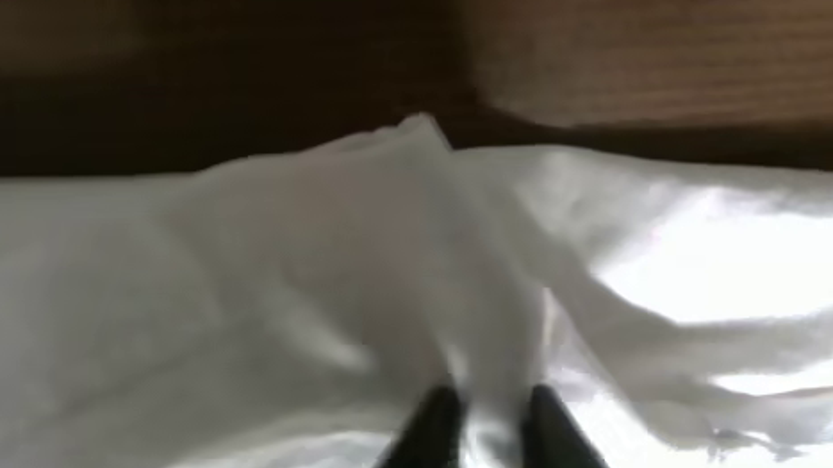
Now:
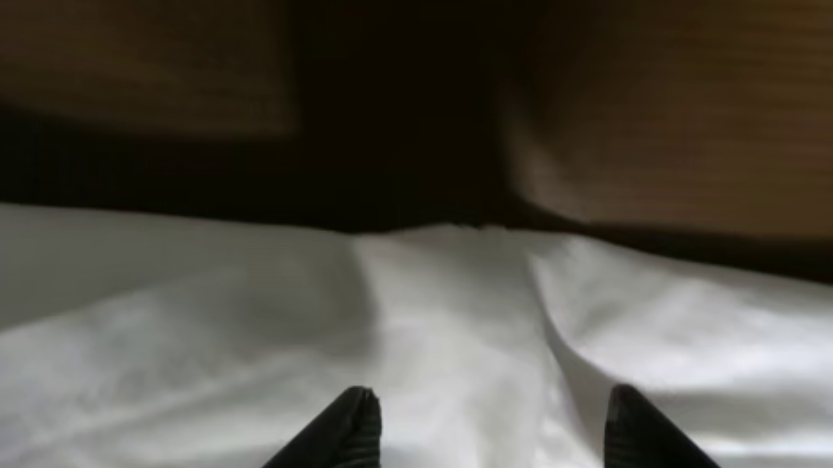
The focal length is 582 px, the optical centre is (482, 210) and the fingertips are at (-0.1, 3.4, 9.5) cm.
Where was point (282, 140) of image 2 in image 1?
[129, 60]
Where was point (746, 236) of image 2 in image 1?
[772, 126]
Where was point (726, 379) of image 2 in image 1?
[756, 306]
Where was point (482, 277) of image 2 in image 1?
[425, 210]
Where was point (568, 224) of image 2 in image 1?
[544, 132]
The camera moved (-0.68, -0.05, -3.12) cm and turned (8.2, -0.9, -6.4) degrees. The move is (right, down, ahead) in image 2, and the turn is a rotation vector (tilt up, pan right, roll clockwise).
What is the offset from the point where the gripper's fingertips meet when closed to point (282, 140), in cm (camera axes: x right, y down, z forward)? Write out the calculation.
Match in image 1: (129, 60)
Lens distortion: small
With the camera's turn undone = (129, 60) rotated by (-8.2, 0.9, 6.4) degrees = (165, 111)
Shift in x = 165 - 282 = -117 px
Pixels from centre = 165 - 482 = -317 px
Depth = (focal length * move right - pixels from centre * move ahead) / shift = (582 * (-0.68) - (-317) * (-3.12)) / (-117) = (-395.76 - 989.04) / (-117) = -1384.8 / (-117) = 11.8 cm
Right of the camera = (x - centre x) * depth / focal length = (282 - 482) * 11.8 / 582 = -4.1 cm
Down from the camera = (y - centre y) * depth / focal length = (140 - 210) * 11.8 / 582 = -1.4 cm
Offset = (right, down, depth) - fingertips = (-4.1, -1.4, 11.8) - (-0.1, 3.4, 9.5) = (-4.0, -4.8, 2.3) cm
If I closed now, would that point be between the fingertips? no
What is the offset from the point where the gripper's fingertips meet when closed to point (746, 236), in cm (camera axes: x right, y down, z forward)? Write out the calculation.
Match in image 1: (772, 126)
Lens distortion: small
With the camera's turn undone = (772, 126) rotated by (-8.2, 0.9, 6.4) degrees = (785, 243)
Shift in x = 785 - 746 = 39 px
Pixels from centre = 785 - 482 = 303 px
Depth = (focal length * move right - pixels from centre * move ahead) / shift = (582 * (-0.68) - 303 * (-3.12)) / 39 = (-395.76 - (-945.36)) / 39 = 549.6 / 39 = 14.1 cm
Right of the camera = (x - centre x) * depth / focal length = (746 - 482) * 14.1 / 582 = 6.4 cm
Down from the camera = (y - centre y) * depth / focal length = (236 - 210) * 14.1 / 582 = 0.6 cm
Offset = (right, down, depth) - fingertips = (6.4, 0.6, 14.1) - (-0.1, 3.4, 9.5) = (6.5, -2.8, 4.6) cm
If I closed now, would that point be between the fingertips? no
